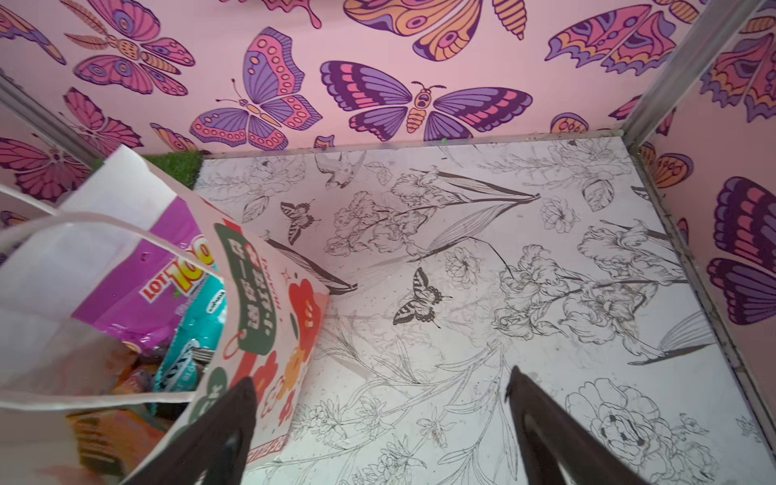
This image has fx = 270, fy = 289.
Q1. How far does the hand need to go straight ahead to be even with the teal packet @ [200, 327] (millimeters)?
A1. 113

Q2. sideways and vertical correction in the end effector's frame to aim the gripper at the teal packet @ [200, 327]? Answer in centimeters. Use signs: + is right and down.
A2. (-15.6, 8.0)

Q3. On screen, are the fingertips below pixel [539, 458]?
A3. no

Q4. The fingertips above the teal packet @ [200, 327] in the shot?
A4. no

